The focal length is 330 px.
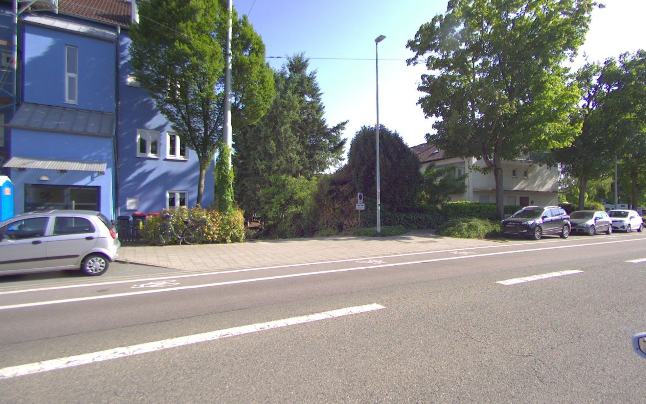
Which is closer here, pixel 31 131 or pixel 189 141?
pixel 31 131

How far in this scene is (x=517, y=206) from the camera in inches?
1080

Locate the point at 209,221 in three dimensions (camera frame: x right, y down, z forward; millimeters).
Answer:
(-4428, 713, 13057)

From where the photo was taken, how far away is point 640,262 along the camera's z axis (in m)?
8.53

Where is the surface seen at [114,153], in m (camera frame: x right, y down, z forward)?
(-9.21, -2.06, 14.80)

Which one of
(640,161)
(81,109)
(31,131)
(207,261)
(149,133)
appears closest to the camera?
(207,261)

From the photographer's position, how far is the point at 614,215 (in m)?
23.3

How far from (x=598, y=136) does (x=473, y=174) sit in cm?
990

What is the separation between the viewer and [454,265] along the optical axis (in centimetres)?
809

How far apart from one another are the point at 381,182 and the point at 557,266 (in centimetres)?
1241

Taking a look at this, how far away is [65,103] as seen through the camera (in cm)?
1324

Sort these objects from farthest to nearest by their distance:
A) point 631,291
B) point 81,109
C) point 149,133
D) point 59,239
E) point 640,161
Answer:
1. point 640,161
2. point 149,133
3. point 81,109
4. point 59,239
5. point 631,291

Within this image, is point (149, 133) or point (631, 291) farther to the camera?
point (149, 133)

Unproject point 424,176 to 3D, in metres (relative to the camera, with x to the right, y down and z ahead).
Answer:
(7.10, -1.72, 23.11)

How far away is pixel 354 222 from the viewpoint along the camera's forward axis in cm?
2037

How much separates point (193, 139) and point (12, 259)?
8013mm

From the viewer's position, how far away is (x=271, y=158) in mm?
31092

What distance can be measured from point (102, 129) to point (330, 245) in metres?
9.70

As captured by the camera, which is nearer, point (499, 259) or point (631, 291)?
point (631, 291)

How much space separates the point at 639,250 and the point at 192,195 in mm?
17851

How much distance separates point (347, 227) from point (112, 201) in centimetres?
1262

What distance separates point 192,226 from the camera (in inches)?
502

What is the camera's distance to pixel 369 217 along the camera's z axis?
65.1 ft
